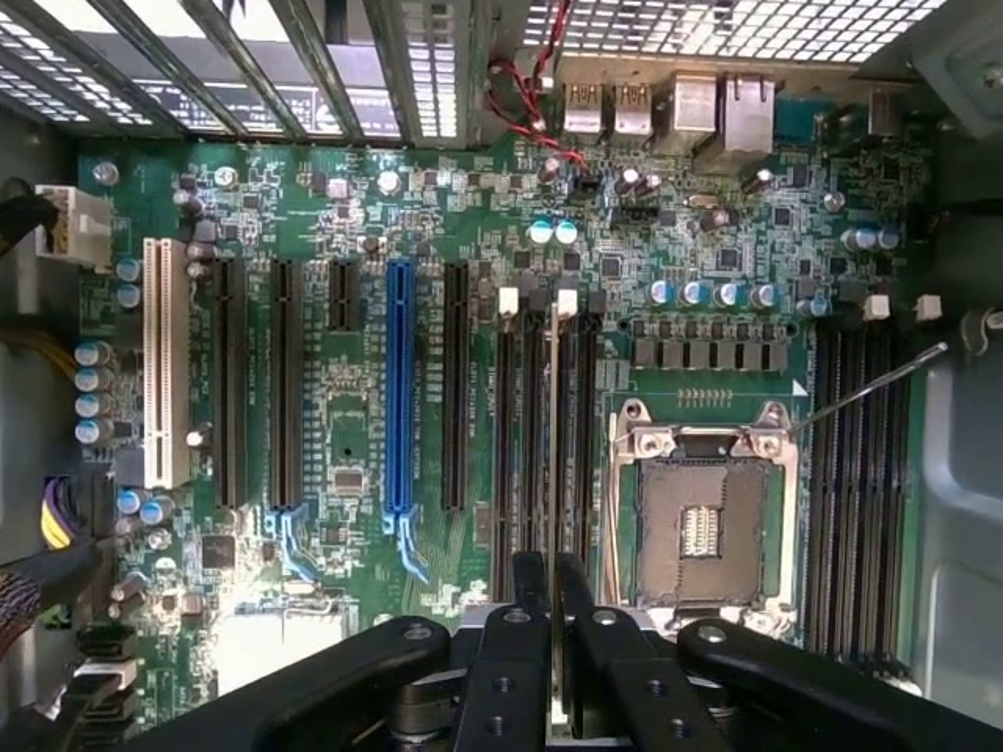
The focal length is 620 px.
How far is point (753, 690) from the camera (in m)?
0.092
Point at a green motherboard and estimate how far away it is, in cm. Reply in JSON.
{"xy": [337, 455], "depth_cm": 22.9}
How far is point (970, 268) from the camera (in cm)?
22.2
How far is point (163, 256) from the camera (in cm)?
20.7
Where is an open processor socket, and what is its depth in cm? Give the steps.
Location: (704, 525)
Opposite edges: (603, 514), (796, 519)
Span in the image = √((796 - 603)² + (519 - 514)²) = 193 px
Real span ≈ 7.7 cm
Distance = focal length × real span / span in the image = 620 × 7.7 / 193 = 24.7 cm
